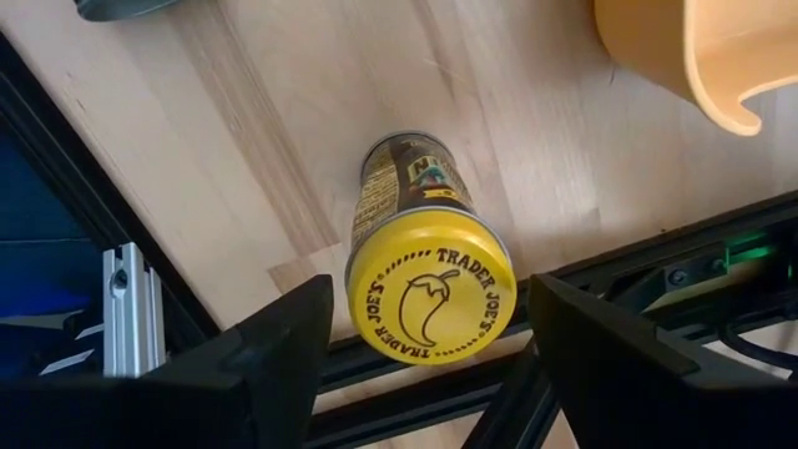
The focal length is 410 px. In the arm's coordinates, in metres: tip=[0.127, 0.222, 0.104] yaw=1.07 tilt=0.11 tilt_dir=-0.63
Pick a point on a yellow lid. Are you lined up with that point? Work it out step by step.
Yellow lid: at (430, 282)
Going straight down, the gripper lands at: (436, 292)
Offset right in the image ~ -0.002 m
Offset up in the image ~ 0.004 m
Image right, in the arm's axes = (cos(yaw), sin(yaw)) = (cos(1.07), sin(1.07)) = (0.480, 0.877)
Image up, in the arm's axes = (-sin(yaw), cos(yaw)) = (-0.877, 0.480)
Move = offset right * image right + offset up * image up = -0.002 * (0.480, 0.877) + 0.004 * (-0.877, 0.480) = (-0.004, 0.000) m
Goal = tip + move = (0.127, 0.222) + (-0.004, 0.000) = (0.123, 0.222) m
Distance to move = sqrt((-0.004)**2 + 0.000**2) = 0.004 m
Lined up (within 0.02 m)? 0.004 < 0.02, so yes
